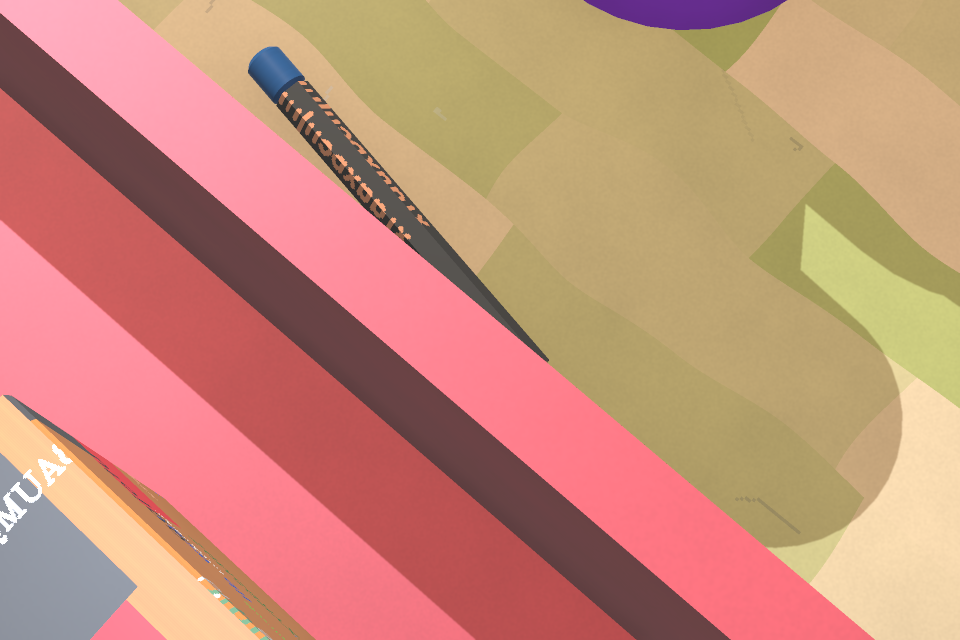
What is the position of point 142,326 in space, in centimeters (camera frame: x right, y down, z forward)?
(-6.8, 0.1, 31.7)

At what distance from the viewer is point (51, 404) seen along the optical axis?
31.4 cm

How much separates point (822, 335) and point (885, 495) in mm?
34

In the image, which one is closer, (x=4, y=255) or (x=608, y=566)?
(x=608, y=566)

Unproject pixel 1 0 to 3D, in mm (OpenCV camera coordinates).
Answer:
(-62, -42, 206)

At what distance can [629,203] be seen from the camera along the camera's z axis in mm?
325

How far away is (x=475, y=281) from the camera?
315 mm

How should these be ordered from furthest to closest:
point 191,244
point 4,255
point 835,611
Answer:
point 4,255
point 191,244
point 835,611

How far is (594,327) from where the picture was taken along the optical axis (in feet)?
1.049

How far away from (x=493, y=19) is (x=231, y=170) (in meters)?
0.143

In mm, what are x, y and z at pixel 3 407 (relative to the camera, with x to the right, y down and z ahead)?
(-75, 14, 249)

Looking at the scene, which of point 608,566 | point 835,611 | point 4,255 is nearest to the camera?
point 835,611

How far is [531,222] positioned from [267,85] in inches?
2.39

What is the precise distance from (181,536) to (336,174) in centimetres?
8.9

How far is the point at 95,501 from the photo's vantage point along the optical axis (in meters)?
0.240

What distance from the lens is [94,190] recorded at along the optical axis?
1.059 feet

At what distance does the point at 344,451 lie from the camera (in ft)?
1.023

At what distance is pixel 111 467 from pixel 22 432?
0.106 feet

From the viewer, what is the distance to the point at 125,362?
316mm

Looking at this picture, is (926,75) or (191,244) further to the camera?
(926,75)

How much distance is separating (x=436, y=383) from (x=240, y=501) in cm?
12.4

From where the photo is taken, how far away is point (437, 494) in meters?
0.310
